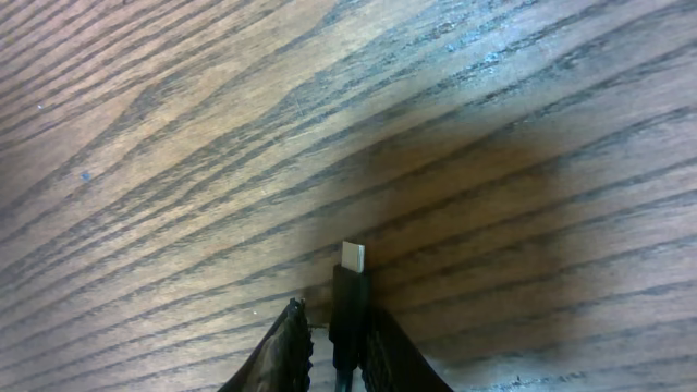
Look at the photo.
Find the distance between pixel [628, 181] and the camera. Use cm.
about 7.6 cm
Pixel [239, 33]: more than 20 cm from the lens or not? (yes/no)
no
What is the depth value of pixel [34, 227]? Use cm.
about 13.3 cm
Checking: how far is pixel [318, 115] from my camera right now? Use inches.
about 3.7 in
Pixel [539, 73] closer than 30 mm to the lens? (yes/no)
no
